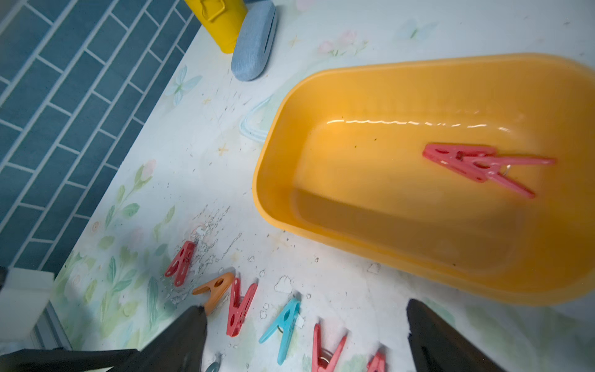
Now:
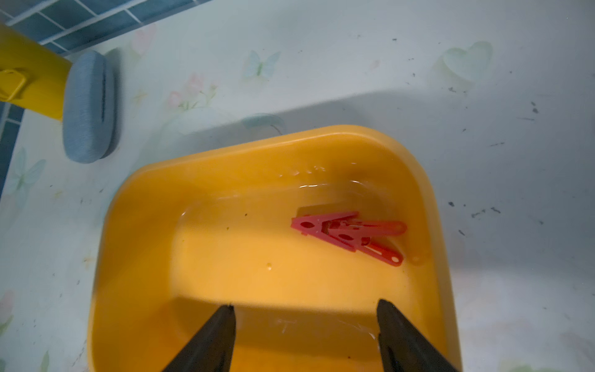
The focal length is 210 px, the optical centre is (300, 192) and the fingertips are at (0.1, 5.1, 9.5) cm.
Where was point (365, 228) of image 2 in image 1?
[505, 159]
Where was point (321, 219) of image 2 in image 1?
[457, 148]
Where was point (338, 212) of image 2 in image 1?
[475, 145]
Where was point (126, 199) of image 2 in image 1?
[297, 95]
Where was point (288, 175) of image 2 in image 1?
[430, 111]
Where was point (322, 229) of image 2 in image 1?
[456, 156]
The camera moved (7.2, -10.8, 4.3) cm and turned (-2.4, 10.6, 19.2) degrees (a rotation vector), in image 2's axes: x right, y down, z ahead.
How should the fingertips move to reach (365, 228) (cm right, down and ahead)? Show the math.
In image 1: (505, 159)
Lens distortion: small
Without the rotation = (505, 159) rotated by (2.4, -10.6, -19.2) degrees = (423, 103)
Shift in y = 103 - 228 = -125 px
Pixels from centre = 103 - 192 = -89 px
Depth = (focal length × move down - pixels from centre × move ahead) / shift = (210 × (-10.8) - (-89) × 4.3) / (-125) = (-2268 - (-382.7)) / (-125) = -1885.3 / (-125) = 15.1 cm
Right of the camera ≈ 4.7 cm
Down from the camera ≈ 2.4 cm
From the fingertips = (right, down, depth) - fingertips = (4.7, 2.4, 15.1) - (0.1, 5.1, 9.5) = (4.6, -2.7, 5.6) cm
Would the fingertips close on that exact spot? no
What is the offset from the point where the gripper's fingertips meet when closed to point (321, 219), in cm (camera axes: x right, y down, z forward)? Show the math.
In image 1: (457, 148)
Lens distortion: small
Without the rotation = (457, 148) rotated by (2.4, -10.6, -19.2) degrees = (384, 105)
Shift in y = 105 - 219 = -114 px
Pixels from centre = 105 - 192 = -87 px
Depth = (focal length × move down - pixels from centre × move ahead) / shift = (210 × (-10.8) - (-87) × 4.3) / (-114) = (-2268 - (-374.1)) / (-114) = -1893.9 / (-114) = 16.6 cm
Right of the camera = (x - centre x) × depth / focal length = (321 - 300) × 16.6 / 210 = 1.7 cm
Down from the camera = (y - centre y) × depth / focal length = (219 - 192) × 16.6 / 210 = 2.1 cm
From the fingertips = (right, down, depth) - fingertips = (1.7, 2.1, 16.6) - (0.1, 5.1, 9.5) = (1.6, -3.0, 7.1) cm
Would the fingertips close on that exact spot? no
